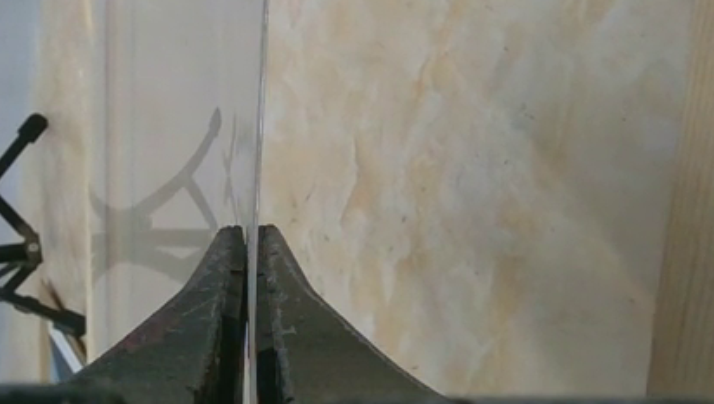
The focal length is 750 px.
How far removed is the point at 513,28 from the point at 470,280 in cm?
5.7

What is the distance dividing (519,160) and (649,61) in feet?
0.117

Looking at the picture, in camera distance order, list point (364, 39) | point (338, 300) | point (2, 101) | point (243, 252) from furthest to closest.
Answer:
point (2, 101) > point (338, 300) > point (364, 39) > point (243, 252)

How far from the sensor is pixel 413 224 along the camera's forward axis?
192 millimetres

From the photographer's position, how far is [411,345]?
19.7 centimetres

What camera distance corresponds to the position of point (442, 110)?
17.9cm

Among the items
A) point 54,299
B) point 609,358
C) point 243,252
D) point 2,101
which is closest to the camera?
point 243,252

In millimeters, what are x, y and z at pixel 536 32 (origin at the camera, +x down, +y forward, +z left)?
(-34, 153, -36)

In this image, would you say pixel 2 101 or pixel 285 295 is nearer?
pixel 285 295

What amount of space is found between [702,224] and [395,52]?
3.92 inches

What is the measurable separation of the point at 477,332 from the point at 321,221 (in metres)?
0.068

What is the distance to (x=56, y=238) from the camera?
0.540 m

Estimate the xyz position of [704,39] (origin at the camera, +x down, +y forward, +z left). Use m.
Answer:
(-0.022, 0.105, -0.046)

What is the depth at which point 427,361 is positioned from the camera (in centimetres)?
19.2

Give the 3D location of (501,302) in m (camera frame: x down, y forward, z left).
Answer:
(0.021, 0.169, -0.031)

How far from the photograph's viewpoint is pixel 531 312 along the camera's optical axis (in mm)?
162

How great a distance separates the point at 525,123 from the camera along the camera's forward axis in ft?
0.519

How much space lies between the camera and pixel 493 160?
167 mm

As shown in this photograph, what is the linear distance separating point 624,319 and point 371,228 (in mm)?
78

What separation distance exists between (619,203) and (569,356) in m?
0.033

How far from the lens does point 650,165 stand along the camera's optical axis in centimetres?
13.6

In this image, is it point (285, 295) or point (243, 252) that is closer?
point (285, 295)

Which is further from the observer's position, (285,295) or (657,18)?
(657,18)
